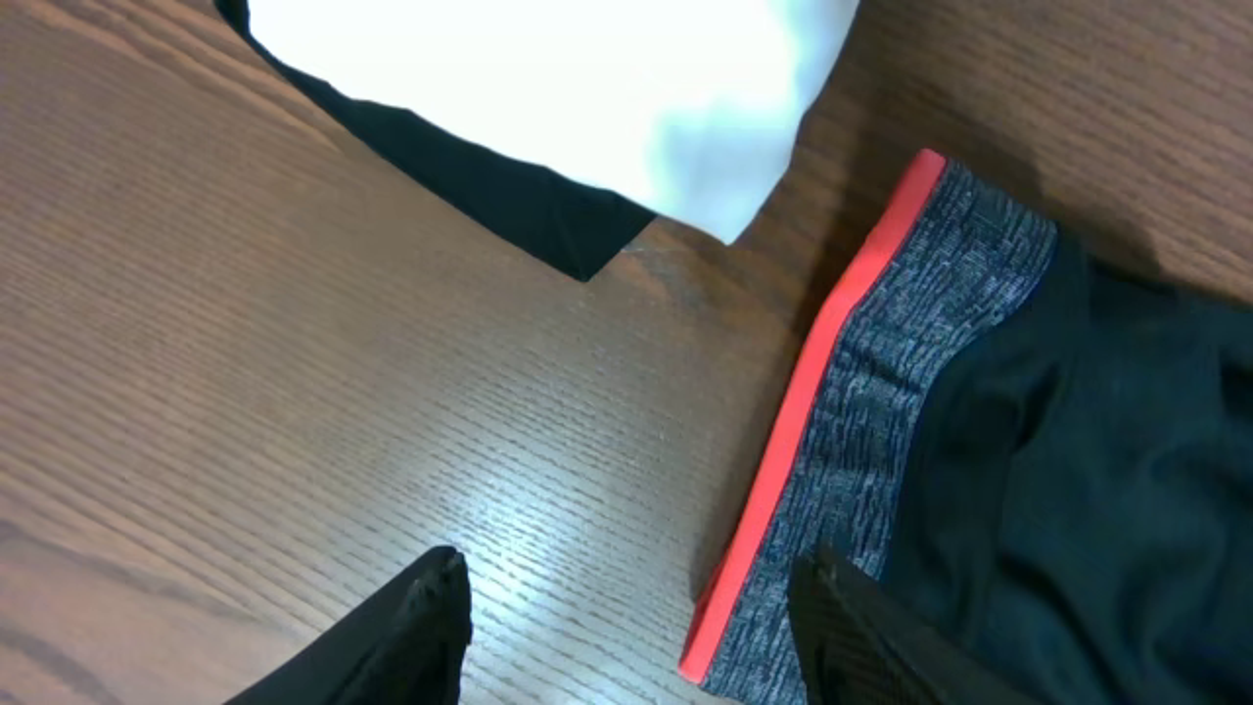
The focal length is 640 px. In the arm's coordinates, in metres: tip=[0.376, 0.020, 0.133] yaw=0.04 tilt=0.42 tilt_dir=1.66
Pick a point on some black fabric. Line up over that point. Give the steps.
Black fabric: pixel (562, 218)
Spot straight below the gripper: (637, 430)
Gap right in the picture ≈ -0.027 m
Gap up in the picture ≈ 0.077 m
Picture right, in the arm's axes = (cos(yaw), sin(yaw)) = (cos(0.04), sin(0.04)) = (0.999, 0.040)
Picture up, in the arm's axes = (-sin(yaw), cos(yaw)) = (-0.040, 0.999)
Move = gap right × picture right + gap up × picture up = -0.027 × (0.999, 0.040) + 0.077 × (-0.040, 0.999) = (-0.030, 0.076) m
Target = tip + move = (0.376, 0.020) + (-0.030, 0.076) = (0.346, 0.096) m
Distance to move = √((-0.030)² + 0.076²) = 0.082 m
Lined up before the move (within 0.02 m)? 0.082 ≥ 0.02, so no
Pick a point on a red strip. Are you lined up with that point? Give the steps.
Red strip: pixel (907, 204)
Spot straight below the gripper: (637, 430)
Gap right in the picture ≈ 0.087 m
Gap up in the picture ≈ 0.079 m
Picture right, in the arm's axes = (cos(yaw), sin(yaw)) = (cos(0.04), sin(0.04)) = (0.999, 0.040)
Picture up, in the arm's axes = (-sin(yaw), cos(yaw)) = (-0.040, 0.999)
Move = gap right × picture right + gap up × picture up = 0.087 × (0.999, 0.040) + 0.079 × (-0.040, 0.999) = (0.084, 0.082) m
Target = tip + move = (0.376, 0.020) + (0.084, 0.082) = (0.460, 0.102) m
Distance to move = √(0.084² + 0.082²) = 0.117 m
Lined up (within 0.02 m)? 0.117 ≥ 0.02, so no
